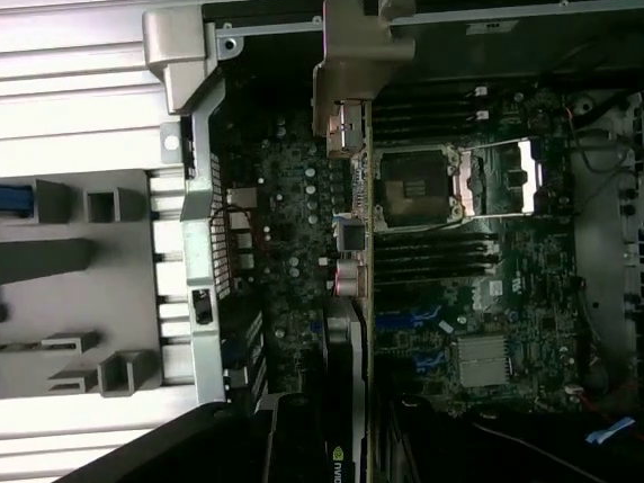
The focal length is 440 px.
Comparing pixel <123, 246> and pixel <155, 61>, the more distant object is pixel <123, 246>.
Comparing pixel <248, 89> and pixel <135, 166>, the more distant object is pixel <135, 166>.
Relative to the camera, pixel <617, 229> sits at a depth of 16.1 in.
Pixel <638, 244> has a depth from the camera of 15.9 in.
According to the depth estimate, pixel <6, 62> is 16.0 in from the camera.
